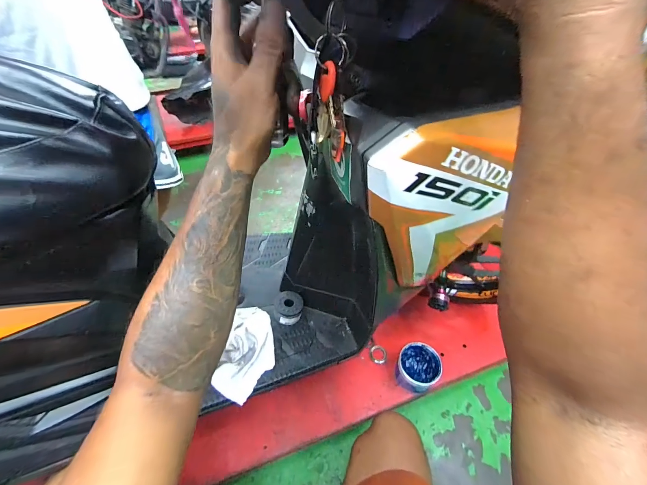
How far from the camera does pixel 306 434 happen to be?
0.730 meters

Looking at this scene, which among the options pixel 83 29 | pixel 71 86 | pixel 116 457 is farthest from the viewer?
pixel 83 29

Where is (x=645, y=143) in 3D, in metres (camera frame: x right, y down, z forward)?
(0.152, -0.047, 0.137)

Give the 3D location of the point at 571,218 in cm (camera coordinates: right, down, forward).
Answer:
(13.1, -1.3, 15.3)

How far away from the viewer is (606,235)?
15.2cm

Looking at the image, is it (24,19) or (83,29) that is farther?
(83,29)

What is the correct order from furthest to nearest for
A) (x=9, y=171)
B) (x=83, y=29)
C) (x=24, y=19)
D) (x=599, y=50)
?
(x=83, y=29)
(x=24, y=19)
(x=9, y=171)
(x=599, y=50)

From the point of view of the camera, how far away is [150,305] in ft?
0.876

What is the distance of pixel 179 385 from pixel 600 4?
1.239ft

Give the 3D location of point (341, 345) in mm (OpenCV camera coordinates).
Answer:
(37, 209, 584)

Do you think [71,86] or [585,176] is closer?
[585,176]

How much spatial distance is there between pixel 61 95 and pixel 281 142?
0.213 meters

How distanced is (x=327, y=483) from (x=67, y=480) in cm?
73.2

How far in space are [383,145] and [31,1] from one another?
2.610 ft

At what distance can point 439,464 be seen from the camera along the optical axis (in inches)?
30.39

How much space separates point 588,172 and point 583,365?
0.369ft

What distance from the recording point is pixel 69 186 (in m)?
0.275

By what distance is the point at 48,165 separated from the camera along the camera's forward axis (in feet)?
0.853

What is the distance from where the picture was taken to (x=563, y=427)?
182mm

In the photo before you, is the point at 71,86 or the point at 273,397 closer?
the point at 71,86

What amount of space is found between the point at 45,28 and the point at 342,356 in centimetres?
89.3

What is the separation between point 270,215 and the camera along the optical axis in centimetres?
141.0

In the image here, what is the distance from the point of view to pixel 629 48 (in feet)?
0.414
